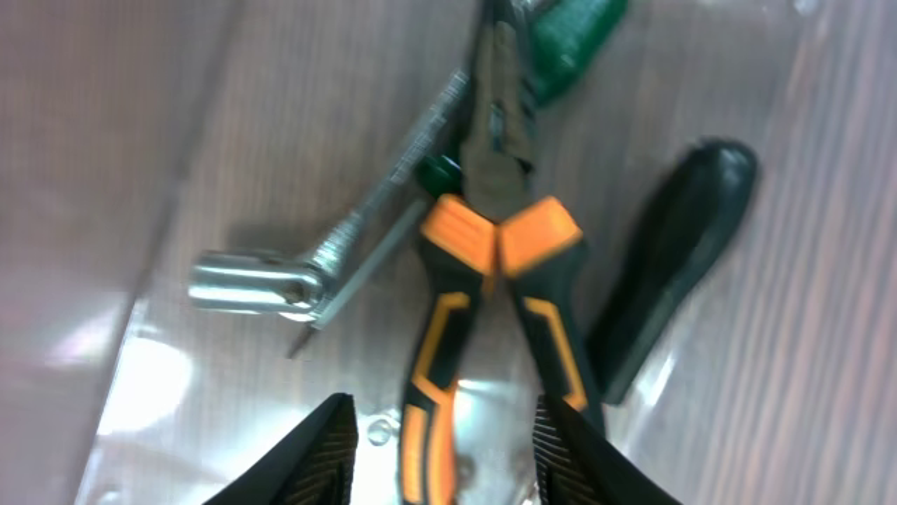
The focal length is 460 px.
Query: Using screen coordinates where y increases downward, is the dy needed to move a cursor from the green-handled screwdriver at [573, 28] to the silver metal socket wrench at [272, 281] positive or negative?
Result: positive
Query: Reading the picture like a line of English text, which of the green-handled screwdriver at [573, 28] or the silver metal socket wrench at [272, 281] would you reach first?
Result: the silver metal socket wrench
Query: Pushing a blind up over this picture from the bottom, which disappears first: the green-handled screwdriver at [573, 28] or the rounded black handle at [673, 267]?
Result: the rounded black handle
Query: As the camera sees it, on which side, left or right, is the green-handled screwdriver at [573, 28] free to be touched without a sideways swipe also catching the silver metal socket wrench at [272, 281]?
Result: right
